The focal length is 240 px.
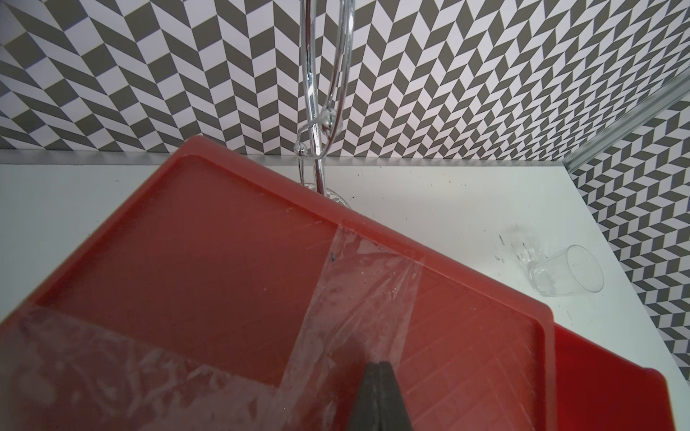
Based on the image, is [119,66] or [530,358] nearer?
[530,358]

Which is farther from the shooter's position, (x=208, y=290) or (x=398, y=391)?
(x=208, y=290)

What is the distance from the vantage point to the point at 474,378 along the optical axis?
0.367 feet

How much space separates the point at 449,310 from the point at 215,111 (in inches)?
15.03

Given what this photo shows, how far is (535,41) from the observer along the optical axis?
354 mm

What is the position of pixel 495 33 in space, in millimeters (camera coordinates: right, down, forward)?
(196, -241, 333)

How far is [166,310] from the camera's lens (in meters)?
0.09

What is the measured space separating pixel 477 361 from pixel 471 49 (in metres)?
0.39

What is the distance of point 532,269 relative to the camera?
1.523ft

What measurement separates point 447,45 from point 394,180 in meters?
0.22

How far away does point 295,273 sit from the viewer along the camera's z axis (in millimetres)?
113

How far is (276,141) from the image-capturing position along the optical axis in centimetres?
41.1

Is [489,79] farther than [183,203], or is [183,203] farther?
[489,79]

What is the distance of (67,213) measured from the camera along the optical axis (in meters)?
0.31

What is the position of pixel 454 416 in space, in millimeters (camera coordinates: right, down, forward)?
(44, 80, 105)

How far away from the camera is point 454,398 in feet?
0.35

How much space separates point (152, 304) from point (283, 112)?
0.33 meters
